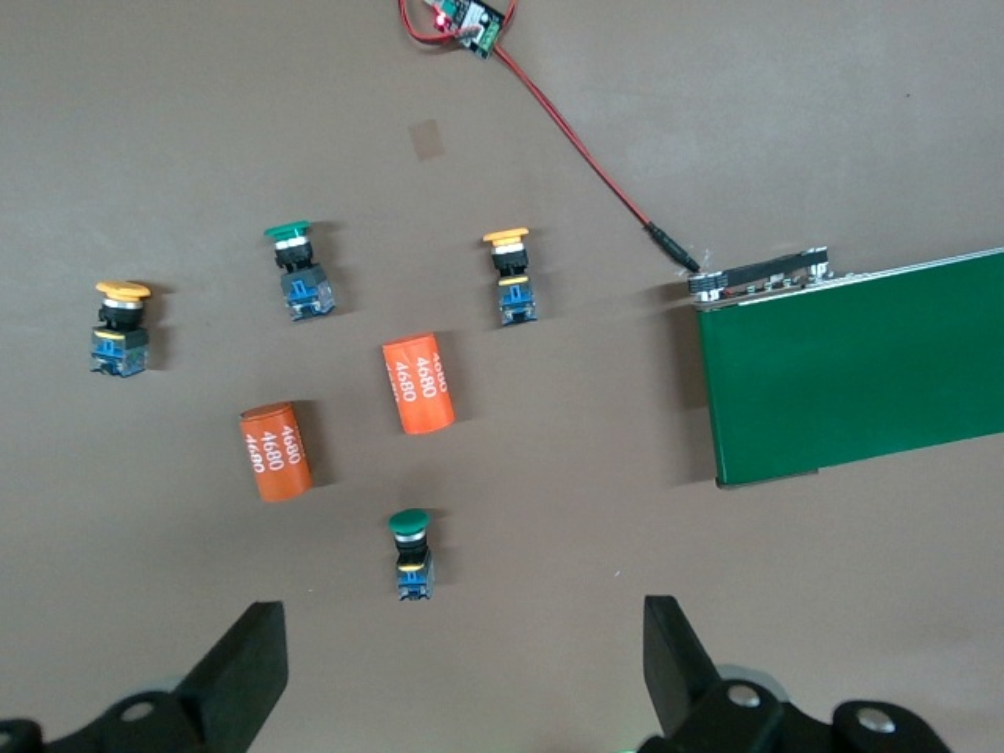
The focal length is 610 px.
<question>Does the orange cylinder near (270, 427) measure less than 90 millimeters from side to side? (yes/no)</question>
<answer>yes</answer>
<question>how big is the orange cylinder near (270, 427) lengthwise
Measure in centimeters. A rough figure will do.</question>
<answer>8</answer>
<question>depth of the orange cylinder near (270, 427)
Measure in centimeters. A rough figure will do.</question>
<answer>52</answer>
